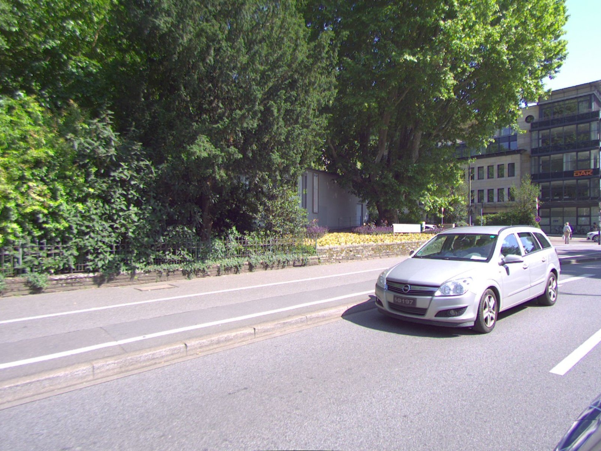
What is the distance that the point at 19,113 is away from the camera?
26.0ft

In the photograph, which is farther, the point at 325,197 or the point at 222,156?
the point at 325,197

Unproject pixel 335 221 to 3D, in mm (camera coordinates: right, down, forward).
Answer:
(3144, -314, 32987)

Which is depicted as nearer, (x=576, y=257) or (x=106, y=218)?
(x=106, y=218)

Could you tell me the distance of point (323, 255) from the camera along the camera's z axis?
42.2ft

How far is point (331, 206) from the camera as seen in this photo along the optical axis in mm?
32428

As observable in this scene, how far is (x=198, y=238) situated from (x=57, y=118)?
490 cm

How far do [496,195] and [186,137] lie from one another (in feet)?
175

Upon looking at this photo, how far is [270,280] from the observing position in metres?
9.15

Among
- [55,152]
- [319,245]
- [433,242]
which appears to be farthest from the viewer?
[319,245]

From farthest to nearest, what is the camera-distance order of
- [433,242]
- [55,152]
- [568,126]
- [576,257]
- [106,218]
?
[568,126], [576,257], [106,218], [55,152], [433,242]

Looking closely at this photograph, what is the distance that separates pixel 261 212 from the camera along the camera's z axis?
46.4ft

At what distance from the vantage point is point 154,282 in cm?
878

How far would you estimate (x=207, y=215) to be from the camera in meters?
10.7

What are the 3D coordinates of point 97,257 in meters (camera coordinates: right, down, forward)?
(-4.39, 0.67, 8.08)

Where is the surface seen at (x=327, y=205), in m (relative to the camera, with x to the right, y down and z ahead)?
(2.33, -1.67, 31.88)

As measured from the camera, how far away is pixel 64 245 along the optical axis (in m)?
7.77

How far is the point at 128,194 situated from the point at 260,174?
4434 mm

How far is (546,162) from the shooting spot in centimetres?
4807

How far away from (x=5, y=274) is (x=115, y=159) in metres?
3.19

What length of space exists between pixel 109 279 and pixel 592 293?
10421mm

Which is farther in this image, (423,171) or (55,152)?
(423,171)

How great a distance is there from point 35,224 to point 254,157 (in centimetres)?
540
